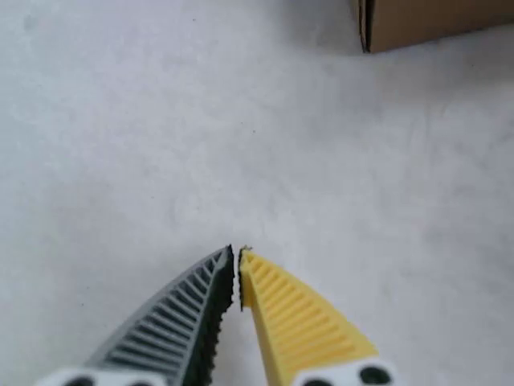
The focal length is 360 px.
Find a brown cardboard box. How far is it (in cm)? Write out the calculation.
Pixel: (389, 23)
Opposite edges: (359, 26), (490, 26)
Size in pixels = 490 - 359 = 131 px
Physical size ≈ 5.6 cm
Distance from the camera = focal length · physical size / size in pixels = 360 · 5.6 / 131 = 15.4 cm
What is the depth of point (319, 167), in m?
0.158
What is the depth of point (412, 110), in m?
0.155
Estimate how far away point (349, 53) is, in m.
0.168
